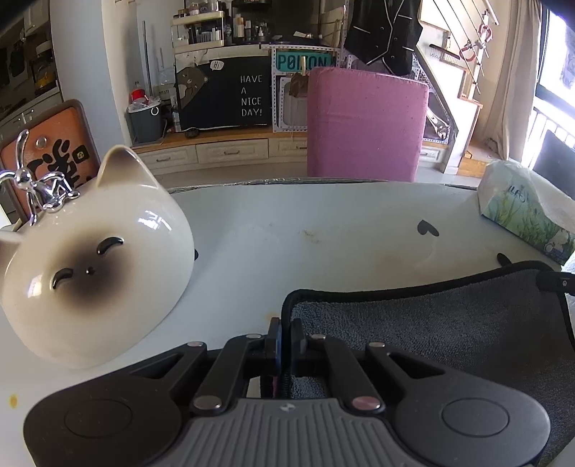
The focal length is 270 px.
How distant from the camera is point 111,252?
128 millimetres

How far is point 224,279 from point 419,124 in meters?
1.656

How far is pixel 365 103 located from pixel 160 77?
150.4 cm

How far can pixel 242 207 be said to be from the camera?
0.275 meters

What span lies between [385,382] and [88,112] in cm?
201.2

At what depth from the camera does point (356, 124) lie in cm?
130.4

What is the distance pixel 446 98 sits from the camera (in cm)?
136.7

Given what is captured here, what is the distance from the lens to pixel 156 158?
1564mm

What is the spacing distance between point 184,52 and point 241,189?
5.067ft

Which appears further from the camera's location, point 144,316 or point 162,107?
point 162,107

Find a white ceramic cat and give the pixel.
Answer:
(89,266)

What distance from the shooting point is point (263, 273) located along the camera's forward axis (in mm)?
219

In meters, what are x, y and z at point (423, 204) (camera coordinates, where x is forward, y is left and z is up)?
(0.293, -0.168, 0.070)

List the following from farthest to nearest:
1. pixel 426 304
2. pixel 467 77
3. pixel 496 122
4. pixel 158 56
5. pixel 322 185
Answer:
pixel 496 122 → pixel 158 56 → pixel 467 77 → pixel 322 185 → pixel 426 304

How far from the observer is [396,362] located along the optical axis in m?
0.083

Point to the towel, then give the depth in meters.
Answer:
[431,334], 0.167 meters

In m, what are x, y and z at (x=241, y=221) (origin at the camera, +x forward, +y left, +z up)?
(0.261, 0.044, 0.039)

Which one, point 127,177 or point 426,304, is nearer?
point 127,177

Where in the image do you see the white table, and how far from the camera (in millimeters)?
[323,223], 263 millimeters

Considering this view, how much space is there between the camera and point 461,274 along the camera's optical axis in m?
0.223
